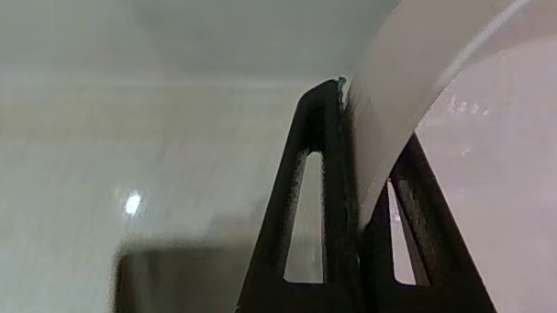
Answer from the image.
Q: Depth of pixel x=128, y=60 from the viewer? Reply in plain English.
A: It's about 43.8 centimeters away.
Q: what is distance of pixel x=215, y=81 to the camera
Reply in plain English.
A: 46.4 centimeters.
Q: Distance between pixel x=223, y=297 and pixel x=540, y=146 please
Reply in plain English.
A: Looks like 34.4 centimeters.
Q: Which is closest to the camera between pixel x=540, y=146 and pixel x=344, y=24? Reply in plain English.
A: That would be pixel x=540, y=146.
Q: Estimate the distance that separates pixel x=344, y=24 and pixel x=38, y=127. Reply in plain English.
A: They're about 24.7 centimeters apart.
Q: Guess how far pixel x=38, y=127 is from the lens. Reply in plain English.
A: 46.3 centimeters, roughly.
